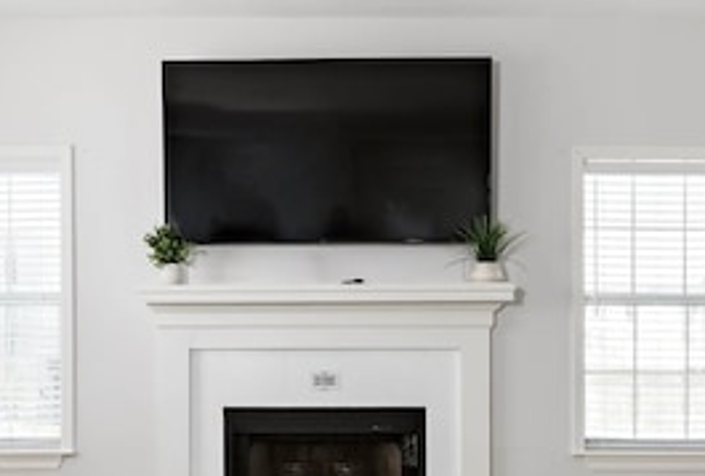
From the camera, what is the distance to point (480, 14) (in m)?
4.24

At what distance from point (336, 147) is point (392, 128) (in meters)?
0.28

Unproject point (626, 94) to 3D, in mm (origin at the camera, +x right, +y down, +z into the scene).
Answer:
(1323, -682, 4313)

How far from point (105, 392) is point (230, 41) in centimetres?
180

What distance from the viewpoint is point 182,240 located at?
13.4 ft

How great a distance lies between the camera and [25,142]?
13.9ft

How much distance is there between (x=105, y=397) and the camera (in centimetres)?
414

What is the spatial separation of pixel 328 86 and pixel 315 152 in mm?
315

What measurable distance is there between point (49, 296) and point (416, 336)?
1794mm

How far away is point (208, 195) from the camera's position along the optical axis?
13.6 feet

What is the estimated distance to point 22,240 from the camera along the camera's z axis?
4.23 meters

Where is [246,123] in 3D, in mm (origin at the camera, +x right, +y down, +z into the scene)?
(-504, -528, 4152)

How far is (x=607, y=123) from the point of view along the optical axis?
4.29 m

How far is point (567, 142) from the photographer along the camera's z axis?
4.29 meters

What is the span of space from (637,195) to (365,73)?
1.46m

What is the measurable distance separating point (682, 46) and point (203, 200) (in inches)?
95.4

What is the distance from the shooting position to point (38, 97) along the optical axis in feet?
13.9

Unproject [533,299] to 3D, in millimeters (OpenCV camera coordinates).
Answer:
(876, 306, 4221)
